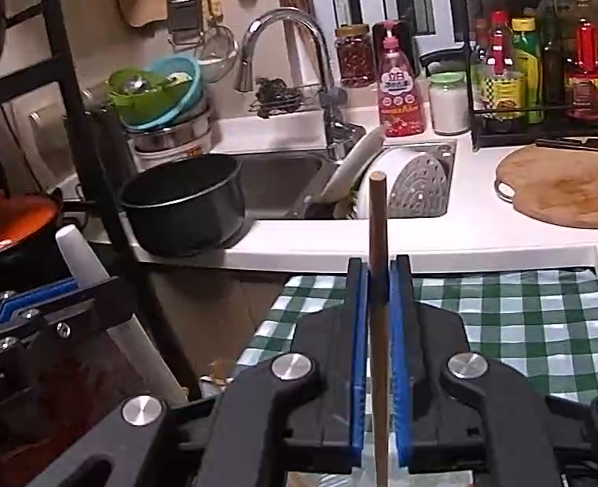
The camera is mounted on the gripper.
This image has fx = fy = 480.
Question: From where this photo was taken, how far away is the single wooden chopstick at [378, 255]?
Answer: 12.2 cm

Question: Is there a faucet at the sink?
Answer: Yes, there is a curved metal faucet at the sink.

Question: What is the depth value of the round cutting board at [574, 192]?
Answer: 69.1 cm

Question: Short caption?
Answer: Robot gripper in a kitchen

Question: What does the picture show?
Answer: A black and blue gripper holds a thin wooden stick upright in front of a kitchen counter with a sink, a dark pot, bottles and a green checked cloth.

